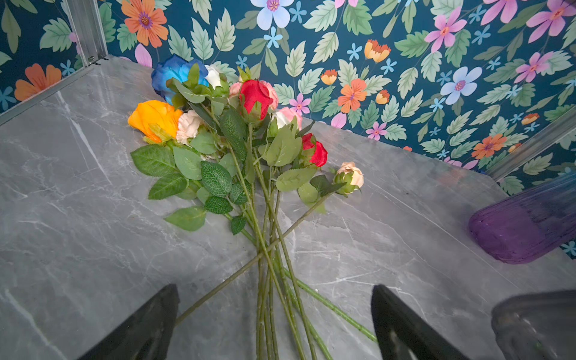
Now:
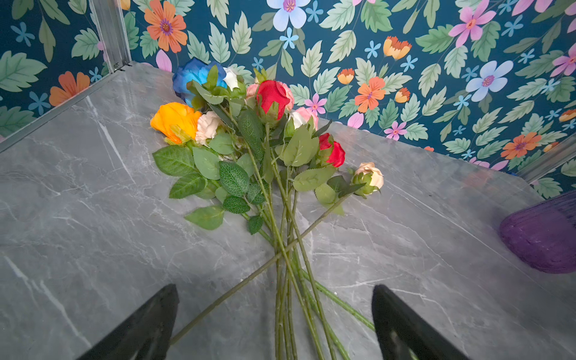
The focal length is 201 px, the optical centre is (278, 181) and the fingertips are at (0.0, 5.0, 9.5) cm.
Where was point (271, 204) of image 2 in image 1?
[254, 204]
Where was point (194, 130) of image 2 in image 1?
[175, 129]
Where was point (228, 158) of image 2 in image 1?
[211, 157]
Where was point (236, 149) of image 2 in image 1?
[219, 149]
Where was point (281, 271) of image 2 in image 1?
[263, 270]
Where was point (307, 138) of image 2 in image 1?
[290, 138]
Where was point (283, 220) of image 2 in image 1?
[265, 219]
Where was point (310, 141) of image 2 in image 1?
[293, 141]
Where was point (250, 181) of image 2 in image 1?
[233, 181]
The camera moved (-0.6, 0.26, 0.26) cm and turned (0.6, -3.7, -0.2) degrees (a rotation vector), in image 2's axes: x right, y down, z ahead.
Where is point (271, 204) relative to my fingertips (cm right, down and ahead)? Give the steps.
Same point in image 1: (254, 204)
Lens distortion: small
With the camera's turn undone = (254, 204) rotated by (-0.6, 3.7, 0.2) degrees = (267, 206)
Disparity in x = 267 - 271 = -4 px, too small to triangulate
Depth by eye ≈ 24.9 cm
Right of the camera ≈ -0.9 cm
Down from the camera ≈ 2.7 cm
From the fingertips = (right, down, depth) - fingertips = (-0.9, 2.7, 24.9) - (0.0, 5.0, 9.5) = (-0.9, -2.3, 15.4) cm
Between the fingers? no
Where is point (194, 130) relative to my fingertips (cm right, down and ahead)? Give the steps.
Same point in image 1: (175, 129)
Lens distortion: small
With the camera's turn undone = (175, 129) rotated by (-0.6, 3.7, 0.2) degrees = (191, 132)
Disparity in x = 191 - 194 = -3 px, too small to triangulate
Depth by eye ≈ 29.8 cm
Right of the camera ≈ -12.4 cm
Down from the camera ≈ -7.0 cm
From the fingertips = (right, down, depth) - fingertips = (-12.4, -7.0, 29.8) - (0.0, 5.0, 9.5) = (-12.4, -12.0, 20.3) cm
Between the fingers? no
